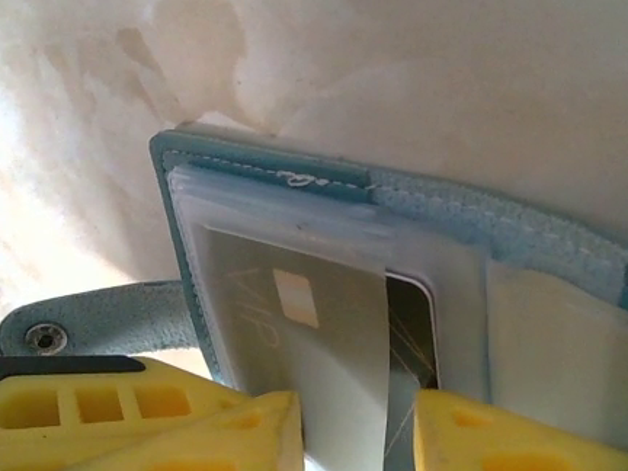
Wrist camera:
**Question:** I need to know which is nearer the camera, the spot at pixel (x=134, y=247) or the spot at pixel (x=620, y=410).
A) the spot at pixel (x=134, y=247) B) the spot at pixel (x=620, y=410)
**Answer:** B

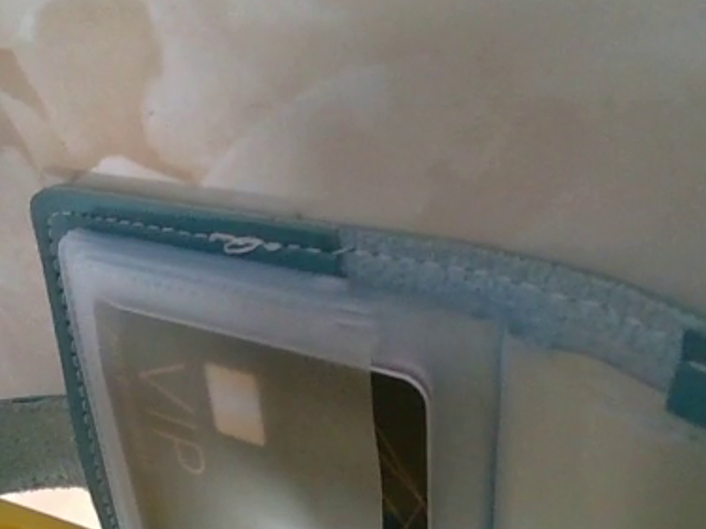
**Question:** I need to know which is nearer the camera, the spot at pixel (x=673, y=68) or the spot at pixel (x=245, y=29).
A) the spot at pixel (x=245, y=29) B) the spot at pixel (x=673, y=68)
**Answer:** B

